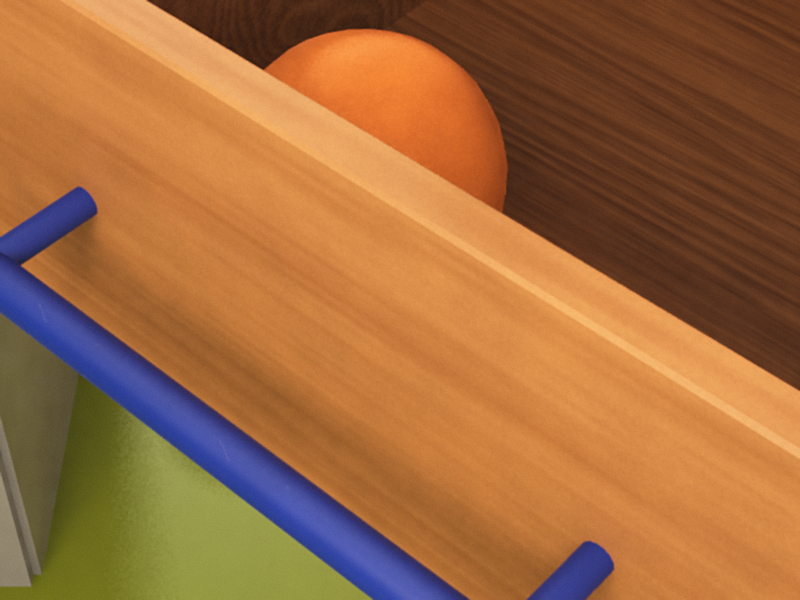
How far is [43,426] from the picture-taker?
2.385ft

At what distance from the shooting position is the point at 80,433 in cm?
78.1

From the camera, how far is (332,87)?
0.40m

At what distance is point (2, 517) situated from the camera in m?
0.69

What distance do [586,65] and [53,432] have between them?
341 millimetres

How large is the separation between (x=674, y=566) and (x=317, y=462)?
104 millimetres

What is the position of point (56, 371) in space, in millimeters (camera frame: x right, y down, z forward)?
(-156, 32, 753)

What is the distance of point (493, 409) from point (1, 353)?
14.75 inches

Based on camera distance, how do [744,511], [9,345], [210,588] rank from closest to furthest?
[744,511] → [9,345] → [210,588]

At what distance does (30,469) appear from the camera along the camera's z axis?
70.2 centimetres

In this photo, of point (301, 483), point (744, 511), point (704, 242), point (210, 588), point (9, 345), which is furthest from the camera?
point (210, 588)

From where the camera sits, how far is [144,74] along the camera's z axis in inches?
13.27

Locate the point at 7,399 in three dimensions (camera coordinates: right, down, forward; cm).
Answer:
(-15.6, 3.9, 66.0)

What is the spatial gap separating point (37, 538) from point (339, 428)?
388mm

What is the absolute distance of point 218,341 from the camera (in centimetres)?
38.1

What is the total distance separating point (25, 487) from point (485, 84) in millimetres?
295

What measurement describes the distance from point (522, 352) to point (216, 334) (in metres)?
0.10

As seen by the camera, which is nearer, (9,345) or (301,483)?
(301,483)

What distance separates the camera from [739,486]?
0.28 metres

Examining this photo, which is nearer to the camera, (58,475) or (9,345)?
(9,345)

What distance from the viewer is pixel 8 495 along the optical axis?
26.69 inches

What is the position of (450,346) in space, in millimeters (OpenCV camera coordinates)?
(10, 9, 315)

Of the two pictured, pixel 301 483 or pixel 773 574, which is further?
pixel 301 483
